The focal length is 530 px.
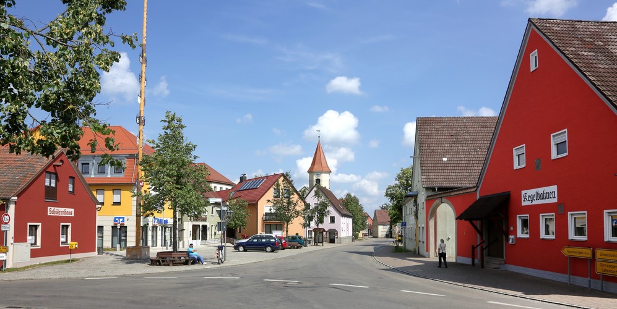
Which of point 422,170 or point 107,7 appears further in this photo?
point 422,170

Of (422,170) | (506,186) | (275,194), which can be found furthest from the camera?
(275,194)

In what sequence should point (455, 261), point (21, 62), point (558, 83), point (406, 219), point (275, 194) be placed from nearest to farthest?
point (21, 62) → point (558, 83) → point (455, 261) → point (406, 219) → point (275, 194)

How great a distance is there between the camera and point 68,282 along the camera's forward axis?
1923 cm

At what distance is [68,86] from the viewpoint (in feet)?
29.5

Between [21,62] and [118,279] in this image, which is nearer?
[21,62]

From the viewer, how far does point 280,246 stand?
158 feet

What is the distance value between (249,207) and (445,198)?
4659 centimetres

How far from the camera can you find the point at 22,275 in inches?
891

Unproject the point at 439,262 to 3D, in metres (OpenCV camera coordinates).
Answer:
(6.48, 5.34, 26.22)

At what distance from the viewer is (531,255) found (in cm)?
2105

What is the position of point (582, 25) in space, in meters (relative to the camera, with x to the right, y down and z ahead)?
(10.88, -5.12, 21.06)

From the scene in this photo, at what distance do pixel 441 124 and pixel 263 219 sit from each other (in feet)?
128

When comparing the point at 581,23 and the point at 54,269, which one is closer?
the point at 581,23

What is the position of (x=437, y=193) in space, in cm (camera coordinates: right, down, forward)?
(823, 247, 3394)

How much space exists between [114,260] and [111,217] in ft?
47.5

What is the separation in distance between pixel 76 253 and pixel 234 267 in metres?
12.2

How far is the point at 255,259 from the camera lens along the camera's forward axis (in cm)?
3512

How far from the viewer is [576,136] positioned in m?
18.0

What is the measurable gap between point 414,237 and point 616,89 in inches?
1137

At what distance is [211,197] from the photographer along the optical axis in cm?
6525

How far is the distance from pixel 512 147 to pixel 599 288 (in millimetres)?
8262

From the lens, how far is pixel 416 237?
41906 mm
